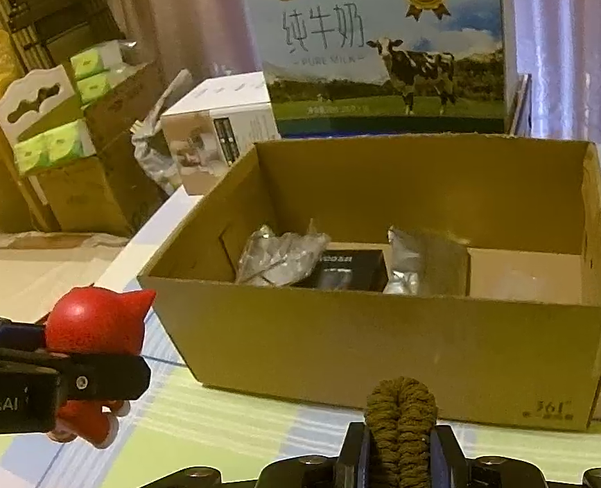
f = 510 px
Q1. Which of the two, the point at 76,401 or the point at 41,126, is further from the camera?
A1. point at 41,126

Q2. Which of the two, the point at 91,98 or the point at 346,102, is further from the camera?
A2. point at 91,98

Q3. Estimate how far the point at 3,21 lies from the point at 91,98 in the physical scene. In meters, please. Digits only.
A3. 0.53

Q4. Guess how far the point at 125,186 is from the lens. In meters, please. Digits only.
A4. 1.35

Q5. Depth to the point at 31,121, please. In meters, please. Digits only.
A5. 1.45

